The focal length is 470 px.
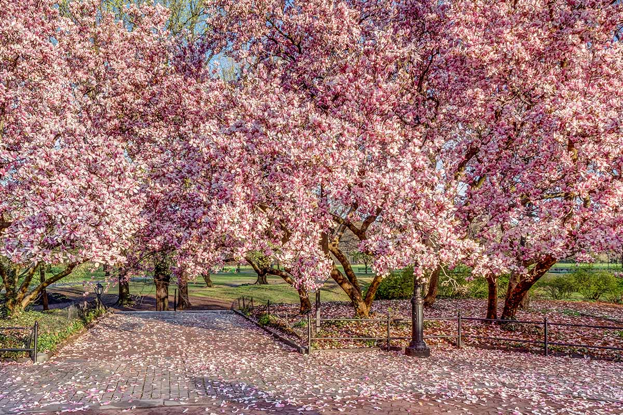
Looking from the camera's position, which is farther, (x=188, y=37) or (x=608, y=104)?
(x=188, y=37)

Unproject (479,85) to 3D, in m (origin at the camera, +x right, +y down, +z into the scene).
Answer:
(5.33, -3.88, 14.95)

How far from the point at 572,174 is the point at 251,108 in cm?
920

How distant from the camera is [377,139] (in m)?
13.5

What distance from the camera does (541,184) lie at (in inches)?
565

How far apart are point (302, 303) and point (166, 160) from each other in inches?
447

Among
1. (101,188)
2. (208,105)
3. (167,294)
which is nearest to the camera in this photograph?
(101,188)

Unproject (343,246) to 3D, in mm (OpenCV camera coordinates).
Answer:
(3345, 4052, 49375)

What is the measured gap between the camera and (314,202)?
12.4m

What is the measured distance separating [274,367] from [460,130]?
10483 millimetres

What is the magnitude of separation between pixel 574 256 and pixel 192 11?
2552 centimetres

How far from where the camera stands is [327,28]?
14.9 m

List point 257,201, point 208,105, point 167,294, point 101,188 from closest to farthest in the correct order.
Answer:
point 101,188, point 257,201, point 208,105, point 167,294

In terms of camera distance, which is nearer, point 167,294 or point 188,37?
point 188,37

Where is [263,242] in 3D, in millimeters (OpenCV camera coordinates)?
(-1370, 1011, 13594)

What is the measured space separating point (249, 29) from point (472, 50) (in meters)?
7.56

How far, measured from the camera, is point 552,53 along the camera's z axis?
1462 cm

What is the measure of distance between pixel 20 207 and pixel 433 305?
19150 millimetres

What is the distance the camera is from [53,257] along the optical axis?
1130cm

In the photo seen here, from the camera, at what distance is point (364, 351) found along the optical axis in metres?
15.1

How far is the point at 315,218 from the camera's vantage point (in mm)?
12898

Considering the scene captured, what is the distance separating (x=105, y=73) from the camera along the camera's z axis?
18219mm

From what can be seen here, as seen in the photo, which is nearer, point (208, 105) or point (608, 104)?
point (608, 104)
